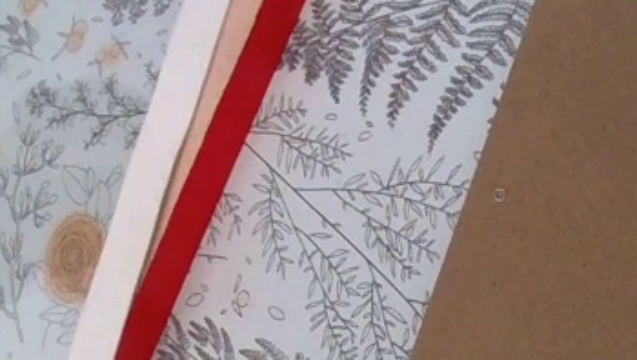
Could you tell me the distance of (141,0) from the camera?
1.166 ft

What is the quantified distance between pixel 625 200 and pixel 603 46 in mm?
47

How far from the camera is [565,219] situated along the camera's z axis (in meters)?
0.220

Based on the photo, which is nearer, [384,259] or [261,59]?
[384,259]

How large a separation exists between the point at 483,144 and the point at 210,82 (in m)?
0.109

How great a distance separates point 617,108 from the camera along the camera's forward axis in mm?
221

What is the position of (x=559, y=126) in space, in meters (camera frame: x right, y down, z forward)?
(0.070, -0.015, 0.229)

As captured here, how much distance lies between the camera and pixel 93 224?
1.104 feet

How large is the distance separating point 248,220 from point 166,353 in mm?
61

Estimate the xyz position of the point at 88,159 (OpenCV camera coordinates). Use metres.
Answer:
(-0.101, -0.008, 0.350)

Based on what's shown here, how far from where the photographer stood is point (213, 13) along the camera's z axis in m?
0.309

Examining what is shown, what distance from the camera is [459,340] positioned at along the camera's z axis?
0.228 meters

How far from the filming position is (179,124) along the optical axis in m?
0.304

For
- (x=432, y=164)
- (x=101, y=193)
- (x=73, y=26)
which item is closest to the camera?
(x=432, y=164)

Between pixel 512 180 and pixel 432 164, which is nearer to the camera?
pixel 512 180

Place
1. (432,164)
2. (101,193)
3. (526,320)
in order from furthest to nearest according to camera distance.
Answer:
(101,193)
(432,164)
(526,320)

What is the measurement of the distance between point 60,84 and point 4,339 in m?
0.120

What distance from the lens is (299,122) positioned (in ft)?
0.945

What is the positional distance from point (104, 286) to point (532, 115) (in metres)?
0.176

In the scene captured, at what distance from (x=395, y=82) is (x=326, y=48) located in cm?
3.5

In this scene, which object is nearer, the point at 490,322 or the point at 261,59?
the point at 490,322

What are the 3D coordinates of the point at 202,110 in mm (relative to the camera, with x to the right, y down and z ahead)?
(-43, -25, 298)

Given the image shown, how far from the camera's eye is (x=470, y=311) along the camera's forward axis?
22.8cm
